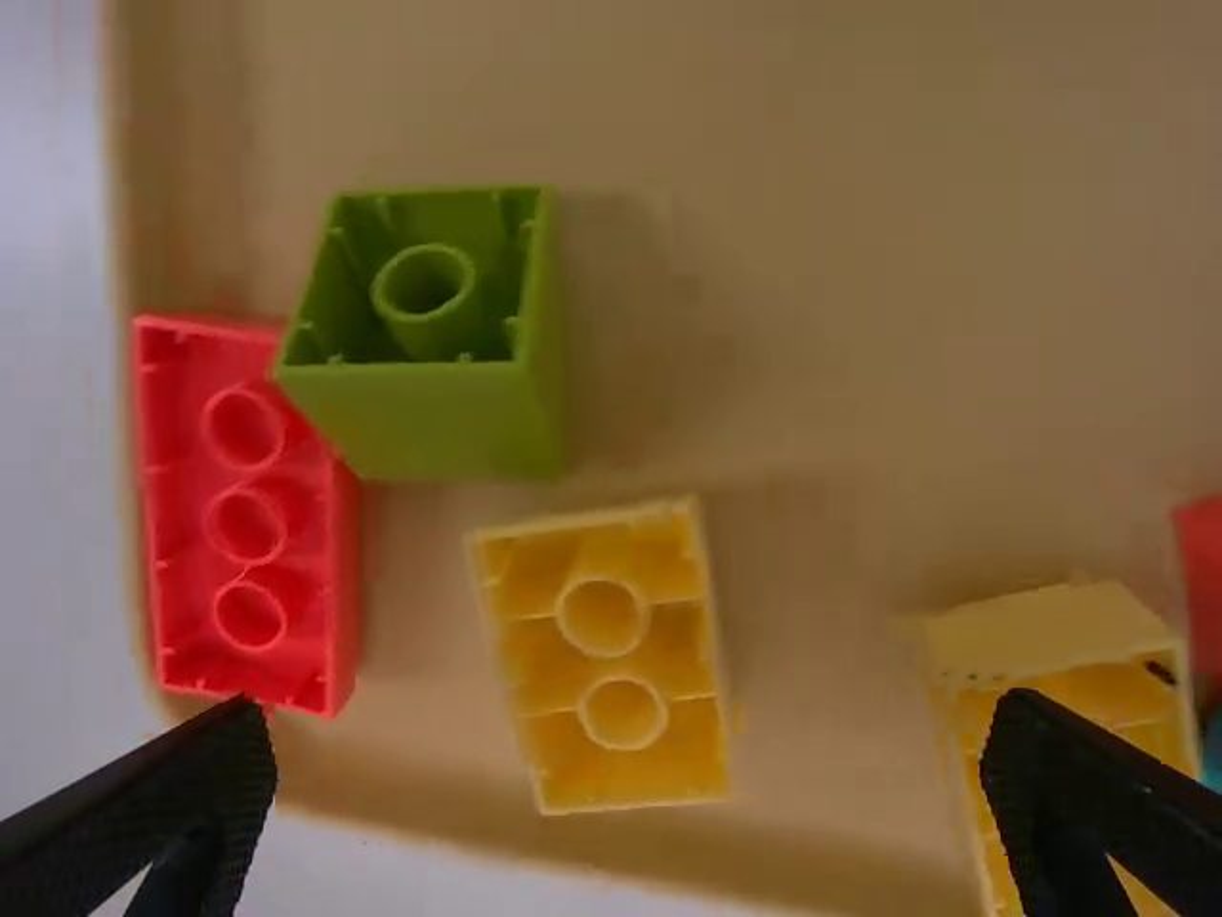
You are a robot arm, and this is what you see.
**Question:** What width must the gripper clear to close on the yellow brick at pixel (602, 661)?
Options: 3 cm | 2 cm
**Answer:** 3 cm

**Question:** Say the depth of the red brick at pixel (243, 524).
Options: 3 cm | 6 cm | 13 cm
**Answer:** 13 cm

